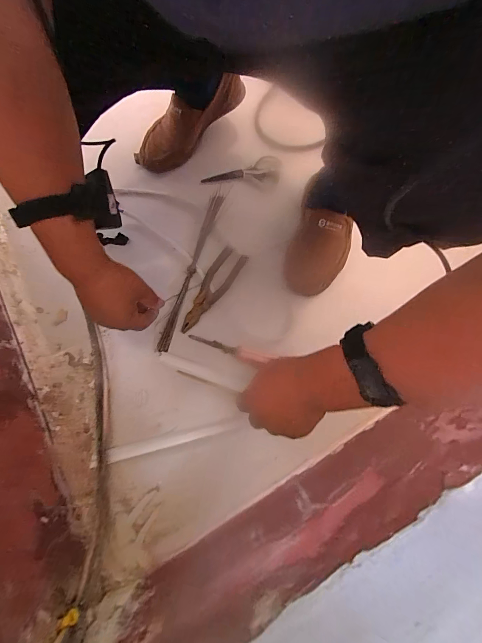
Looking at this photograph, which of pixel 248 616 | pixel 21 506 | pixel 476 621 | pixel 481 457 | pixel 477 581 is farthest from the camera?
pixel 21 506

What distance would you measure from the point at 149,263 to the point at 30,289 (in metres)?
0.203

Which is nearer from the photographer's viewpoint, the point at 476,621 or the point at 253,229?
the point at 476,621

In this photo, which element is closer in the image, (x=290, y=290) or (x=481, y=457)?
(x=481, y=457)

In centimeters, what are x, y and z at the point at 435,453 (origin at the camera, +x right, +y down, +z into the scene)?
(20.1, 13.0, 36.8)

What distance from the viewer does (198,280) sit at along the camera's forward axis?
52.3cm

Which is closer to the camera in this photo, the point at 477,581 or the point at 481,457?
the point at 477,581

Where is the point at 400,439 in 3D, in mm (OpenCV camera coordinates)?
(197, 140, 437)

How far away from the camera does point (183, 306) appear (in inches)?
20.26

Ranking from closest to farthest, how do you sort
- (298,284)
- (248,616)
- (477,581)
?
(477,581)
(248,616)
(298,284)

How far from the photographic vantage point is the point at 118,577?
43.1 cm

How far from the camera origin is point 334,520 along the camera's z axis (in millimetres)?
349

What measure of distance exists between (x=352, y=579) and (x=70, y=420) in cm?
39.0

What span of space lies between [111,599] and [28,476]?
0.179 m

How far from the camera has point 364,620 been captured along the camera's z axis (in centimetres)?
23.3

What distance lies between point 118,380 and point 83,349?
7.8 centimetres

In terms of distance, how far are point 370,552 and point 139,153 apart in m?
0.641

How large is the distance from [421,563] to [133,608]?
0.319 metres

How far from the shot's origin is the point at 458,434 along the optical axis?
37.6 cm

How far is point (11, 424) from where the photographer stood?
380 mm

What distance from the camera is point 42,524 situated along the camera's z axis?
0.369m

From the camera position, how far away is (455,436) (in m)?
0.375

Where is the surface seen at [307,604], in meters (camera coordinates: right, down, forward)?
(0.046, 0.203, 0.267)
